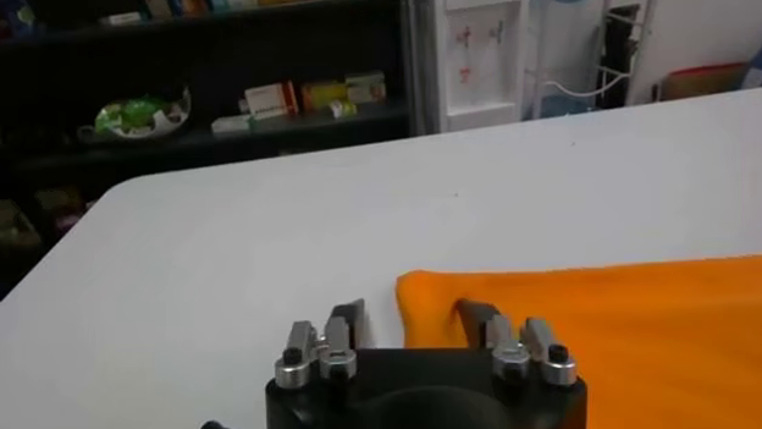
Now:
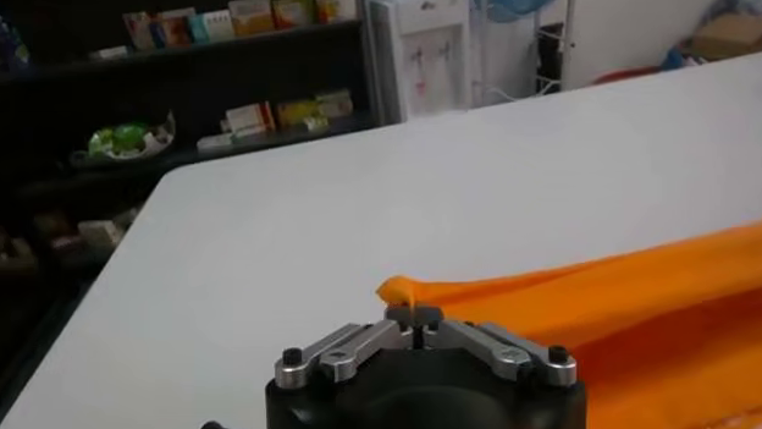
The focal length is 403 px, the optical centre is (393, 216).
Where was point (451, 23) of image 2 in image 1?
[507, 0]
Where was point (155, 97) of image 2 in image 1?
[171, 70]
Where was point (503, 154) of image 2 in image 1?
[617, 203]
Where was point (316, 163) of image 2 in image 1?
[316, 188]
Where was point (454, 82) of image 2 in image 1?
[505, 70]
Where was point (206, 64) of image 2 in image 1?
[227, 36]
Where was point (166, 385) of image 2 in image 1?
out of view
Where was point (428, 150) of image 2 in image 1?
[488, 183]
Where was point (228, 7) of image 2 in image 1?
out of view
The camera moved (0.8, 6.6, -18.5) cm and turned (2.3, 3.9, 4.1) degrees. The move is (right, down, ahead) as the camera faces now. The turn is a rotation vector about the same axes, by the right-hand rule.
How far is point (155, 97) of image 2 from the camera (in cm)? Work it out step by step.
Match in image 1: (171, 70)
Lens distortion: small
With the camera's turn undone = (171, 70) rotated by (-2.3, -3.9, -4.1) degrees = (127, 100)
Parallax in x = 127 - 155 = -28 px
Pixels from centre = 127 - 393 = -266 px
Depth = (focal length * move right - pixels from centre * move ahead) / parallax = (403 * 0.8 - (-266) * (-18.5)) / (-28) = (322.4 - 4921) / (-28) = -4598.6 / (-28) = 164.2 cm
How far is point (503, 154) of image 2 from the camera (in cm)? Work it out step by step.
Match in image 1: (617, 203)
Lens distortion: small
With the camera's turn undone = (617, 203) rotated by (-2.3, -3.9, -4.1) degrees = (581, 205)
Parallax in x = 581 - 503 = 78 px
Pixels from centre = 581 - 393 = 188 px
Depth = (focal length * move right - pixels from centre * move ahead) / parallax = (403 * 0.8 - 188 * (-18.5)) / 78 = (322.4 - (-3478)) / 78 = 3800.4 / 78 = 48.7 cm
